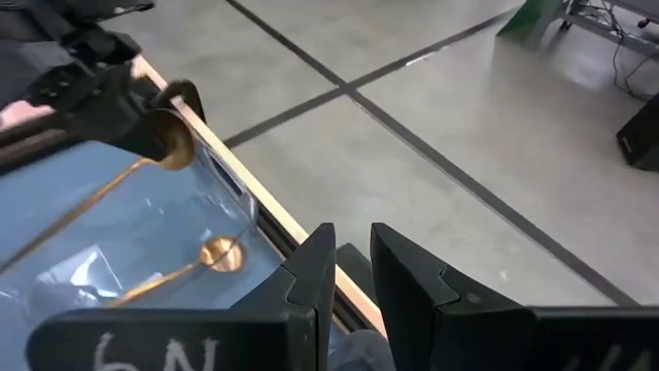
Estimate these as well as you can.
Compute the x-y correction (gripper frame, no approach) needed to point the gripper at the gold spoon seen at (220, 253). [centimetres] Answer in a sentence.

To line the gripper up with the gold spoon seen at (220, 253) in its own frame, it should move 13.7 cm to the left and 16.1 cm down.

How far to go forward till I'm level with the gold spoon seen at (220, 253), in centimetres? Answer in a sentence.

The along-axis distance from the fingertips to the gold spoon seen at (220, 253) works out to 24.5 cm.

